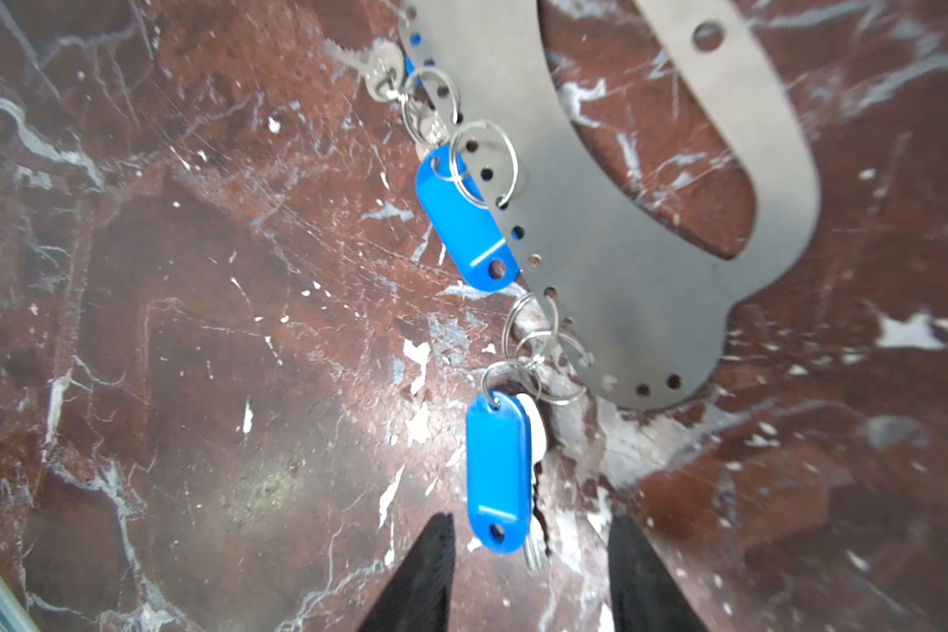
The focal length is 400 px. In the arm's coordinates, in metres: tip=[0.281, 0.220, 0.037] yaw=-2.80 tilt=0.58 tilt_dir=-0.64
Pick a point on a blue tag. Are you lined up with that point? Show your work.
Blue tag: pixel (499, 442)
Where the gripper would land: (558, 475)
Gap right in the image ≈ -0.018 m
Gap up in the image ≈ 0.010 m
Image right, in the arm's axes = (cos(yaw), sin(yaw)) = (cos(-2.80), sin(-2.80)) = (-0.942, -0.335)
Image up, in the arm's axes = (-sin(yaw), cos(yaw)) = (0.335, -0.942)
Move = gap right × image right + gap up × image up = -0.018 × (-0.942, -0.335) + 0.010 × (0.335, -0.942) = (0.020, -0.003) m
Target = tip + move = (0.281, 0.220) + (0.020, -0.003) = (0.301, 0.217) m
Length of the move = √(0.020² + (-0.003)²) = 0.02022 m
Lined up (within 0.02 m)? 0.02022 ≥ 0.02, so no
